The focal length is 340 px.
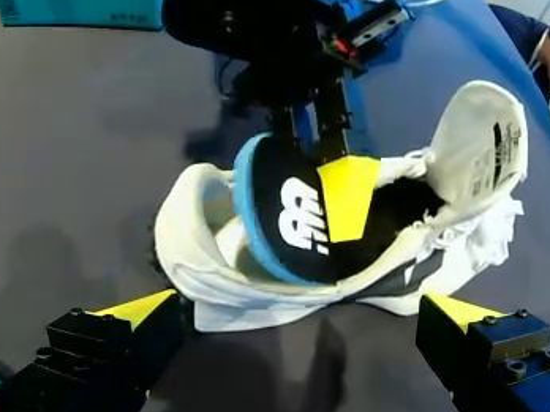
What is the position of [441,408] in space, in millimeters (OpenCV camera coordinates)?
(127, 167, 208)

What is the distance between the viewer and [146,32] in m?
0.356

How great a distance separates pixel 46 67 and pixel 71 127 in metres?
0.122

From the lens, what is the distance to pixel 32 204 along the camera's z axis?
23.8cm

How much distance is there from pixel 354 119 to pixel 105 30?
374 mm

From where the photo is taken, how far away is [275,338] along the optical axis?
0.737 ft

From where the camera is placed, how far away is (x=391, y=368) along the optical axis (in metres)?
0.222

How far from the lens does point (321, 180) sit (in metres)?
0.155

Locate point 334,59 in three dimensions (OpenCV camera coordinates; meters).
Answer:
(0.028, -0.071, 0.148)

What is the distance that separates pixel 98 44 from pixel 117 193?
21.8cm

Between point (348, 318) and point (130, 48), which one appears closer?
point (348, 318)

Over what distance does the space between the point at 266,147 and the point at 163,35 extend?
316 millimetres

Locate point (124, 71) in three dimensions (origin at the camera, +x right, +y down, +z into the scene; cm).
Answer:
(-16.9, -14.2, 32.0)

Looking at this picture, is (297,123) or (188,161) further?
(188,161)

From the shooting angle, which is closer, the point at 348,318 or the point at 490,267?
the point at 348,318

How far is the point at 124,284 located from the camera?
0.739 feet

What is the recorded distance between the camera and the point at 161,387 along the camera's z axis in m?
0.197

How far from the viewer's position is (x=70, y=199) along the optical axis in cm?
24.7

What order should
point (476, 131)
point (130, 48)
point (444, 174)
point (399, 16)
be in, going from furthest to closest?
point (130, 48), point (444, 174), point (476, 131), point (399, 16)

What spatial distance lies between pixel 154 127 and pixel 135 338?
25.2 cm

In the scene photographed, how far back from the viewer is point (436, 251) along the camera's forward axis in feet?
0.652

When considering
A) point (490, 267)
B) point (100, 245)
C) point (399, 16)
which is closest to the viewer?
point (399, 16)

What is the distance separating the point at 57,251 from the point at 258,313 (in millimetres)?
166
